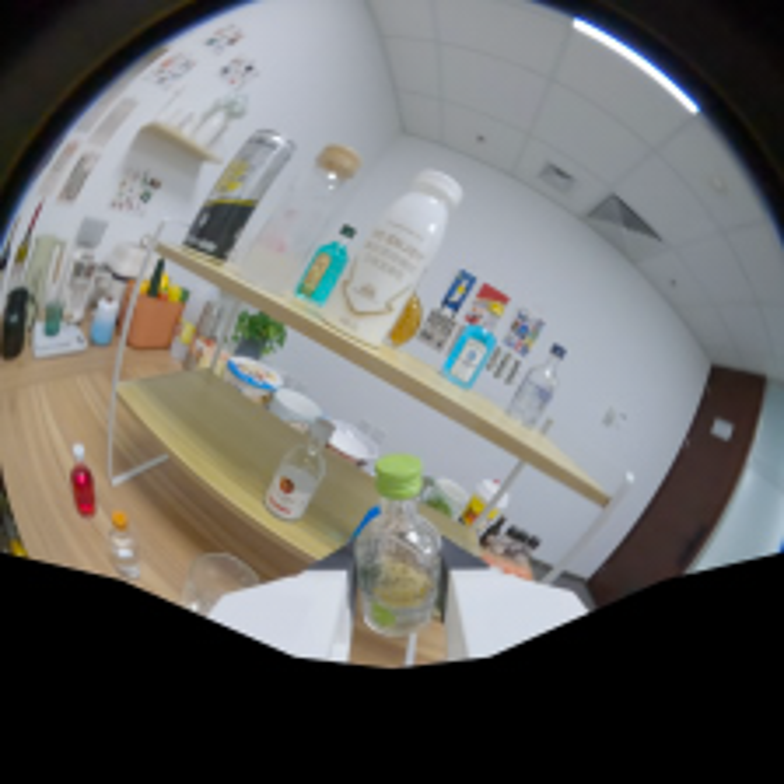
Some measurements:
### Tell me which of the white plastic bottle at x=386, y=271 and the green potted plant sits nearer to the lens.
the white plastic bottle

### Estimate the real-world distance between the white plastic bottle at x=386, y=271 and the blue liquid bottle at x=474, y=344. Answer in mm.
136 mm

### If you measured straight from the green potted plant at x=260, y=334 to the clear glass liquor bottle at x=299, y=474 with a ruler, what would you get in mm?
1336 mm

